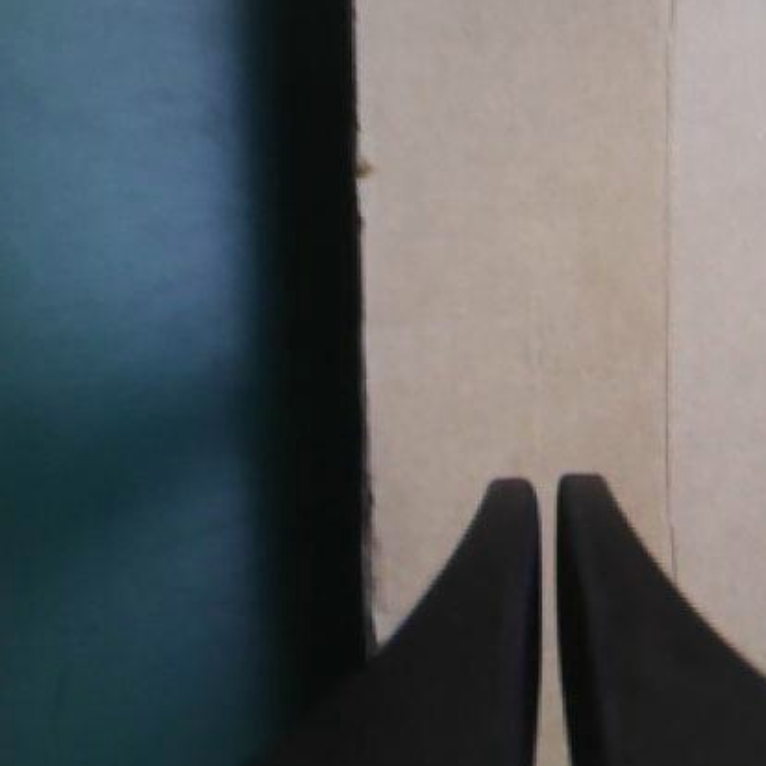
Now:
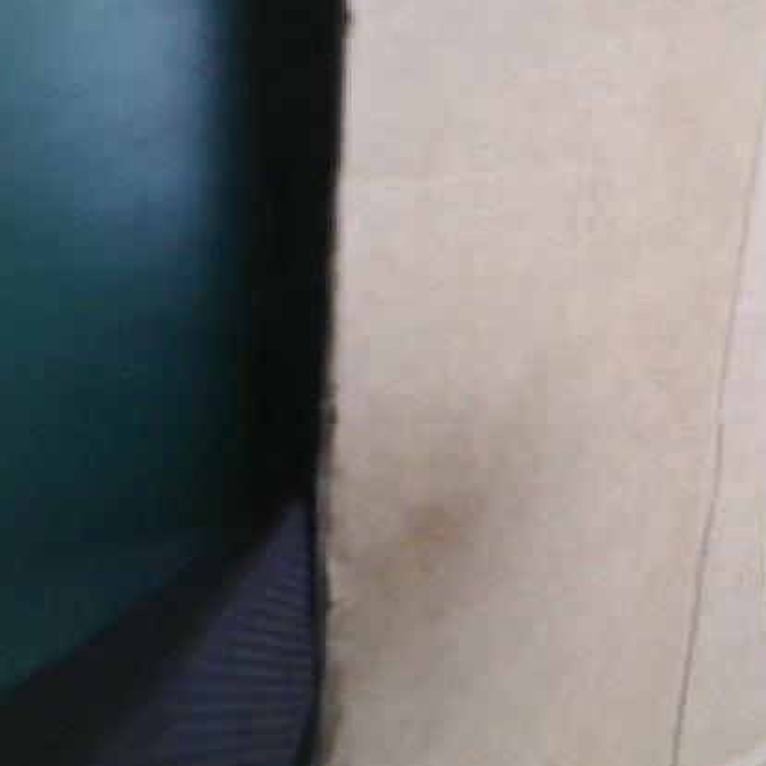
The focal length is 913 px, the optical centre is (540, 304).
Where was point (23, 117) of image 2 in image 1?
[136, 312]
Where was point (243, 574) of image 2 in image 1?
on the gripper
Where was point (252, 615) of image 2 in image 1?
on the gripper
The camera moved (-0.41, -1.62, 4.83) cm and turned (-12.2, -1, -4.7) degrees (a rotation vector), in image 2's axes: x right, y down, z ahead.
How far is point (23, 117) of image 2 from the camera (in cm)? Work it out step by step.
Match in image 1: (136, 312)
Lens distortion: small
Corrected for the turn = (136, 312) rotated by (12.2, 1, 4.7) degrees = (154, 82)
Disparity in x = 154 - 23 = 131 px
Pixels from centre = 154 - 540 = -386 px
Depth = (focal length * move right - pixels from centre * move ahead) / disparity = (913 * (-0.41) - (-386) * 4.83) / 131 = (-374.33 - (-1864.38)) / 131 = 1490.05 / 131 = 11.4 cm
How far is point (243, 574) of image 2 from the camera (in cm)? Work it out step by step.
Match in image 1: it moves with the camera, so can't triangulate
Estimated depth ≈ 9.1 cm
